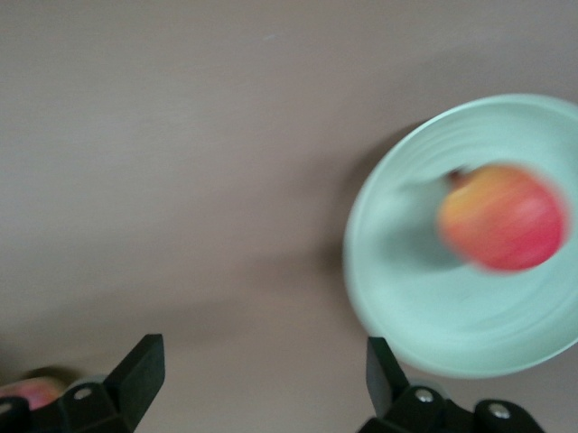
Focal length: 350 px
<question>Does the red apple at (504, 230) or the mint green plate at (406, 298) sit farther from the camera?</question>
<answer>The mint green plate.</answer>
<question>depth from camera for pixel (196, 268)
In cm, please.</question>
<answer>Pixel (196, 268) sits about 30.3 centimeters away.</answer>
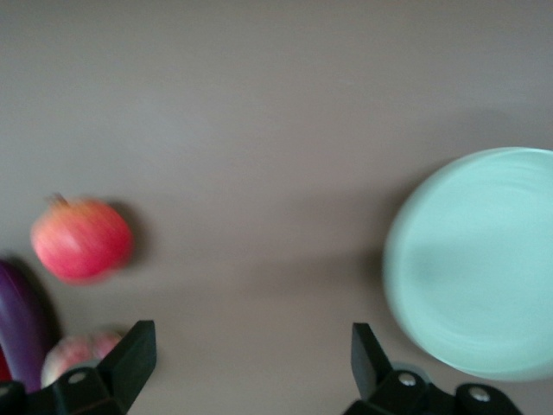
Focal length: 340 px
<question>depth from camera for pixel (47, 207)
In cm, please.</question>
<answer>Pixel (47, 207) sits about 35.3 centimeters away.</answer>
